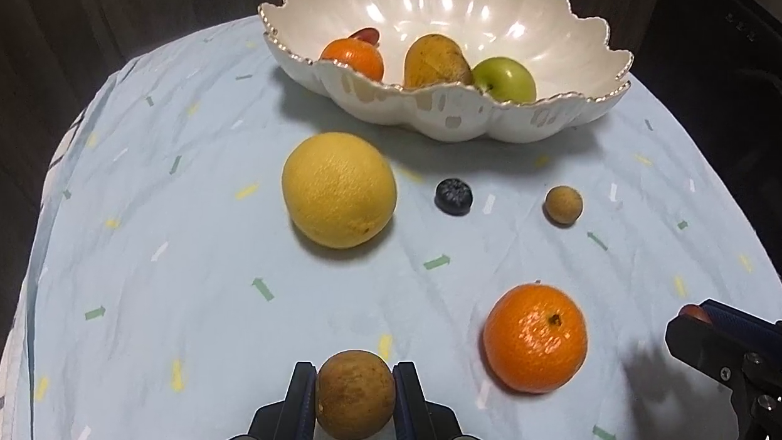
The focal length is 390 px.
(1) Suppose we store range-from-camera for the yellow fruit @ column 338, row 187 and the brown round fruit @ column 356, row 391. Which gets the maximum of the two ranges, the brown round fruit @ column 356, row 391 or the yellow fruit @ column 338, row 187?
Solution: the yellow fruit
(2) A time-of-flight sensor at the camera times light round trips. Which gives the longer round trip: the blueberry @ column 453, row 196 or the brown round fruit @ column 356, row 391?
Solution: the blueberry
